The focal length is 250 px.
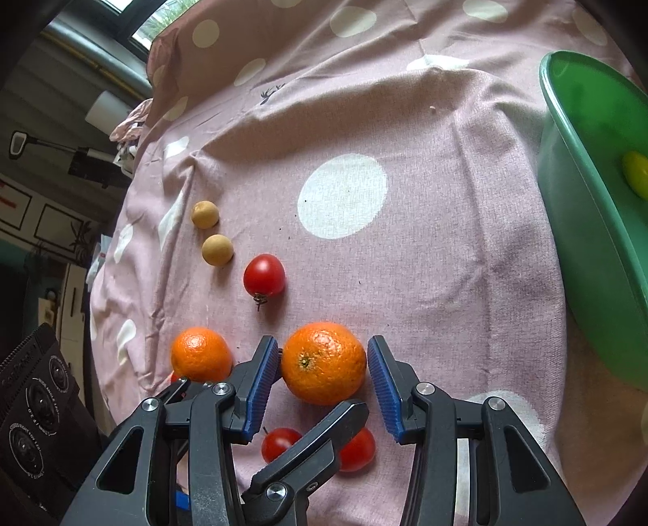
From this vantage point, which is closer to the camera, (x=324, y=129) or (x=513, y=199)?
(x=513, y=199)

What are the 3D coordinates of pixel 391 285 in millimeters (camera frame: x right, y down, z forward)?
(38, 4, 135)

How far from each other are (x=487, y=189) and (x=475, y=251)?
0.114 feet

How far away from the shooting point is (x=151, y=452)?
4.3 cm

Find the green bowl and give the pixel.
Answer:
(587, 243)

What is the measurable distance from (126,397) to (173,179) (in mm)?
279

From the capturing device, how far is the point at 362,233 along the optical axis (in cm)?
15.1

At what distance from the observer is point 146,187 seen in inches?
12.82

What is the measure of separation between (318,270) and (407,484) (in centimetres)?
13.7

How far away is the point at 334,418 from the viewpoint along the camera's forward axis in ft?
0.256

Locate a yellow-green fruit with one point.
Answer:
(635, 174)

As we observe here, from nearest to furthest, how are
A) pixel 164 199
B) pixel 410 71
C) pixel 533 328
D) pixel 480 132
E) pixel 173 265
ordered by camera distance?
pixel 533 328 → pixel 480 132 → pixel 410 71 → pixel 173 265 → pixel 164 199

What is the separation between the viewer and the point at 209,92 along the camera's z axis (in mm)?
340

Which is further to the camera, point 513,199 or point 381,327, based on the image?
point 381,327

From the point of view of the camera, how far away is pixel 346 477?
4.12 inches

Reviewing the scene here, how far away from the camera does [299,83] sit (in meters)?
0.194

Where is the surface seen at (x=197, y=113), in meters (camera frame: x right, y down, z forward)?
(-0.225, -0.294, 0.333)

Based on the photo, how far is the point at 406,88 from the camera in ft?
0.446

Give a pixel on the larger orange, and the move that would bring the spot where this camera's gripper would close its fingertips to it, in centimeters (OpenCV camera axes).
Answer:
(324, 360), offset (-0.1, -0.1, -2.5)

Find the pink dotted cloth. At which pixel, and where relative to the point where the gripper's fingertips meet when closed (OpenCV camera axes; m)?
(405,283), offset (0.044, -0.033, 0.001)

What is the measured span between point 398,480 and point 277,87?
0.395 m
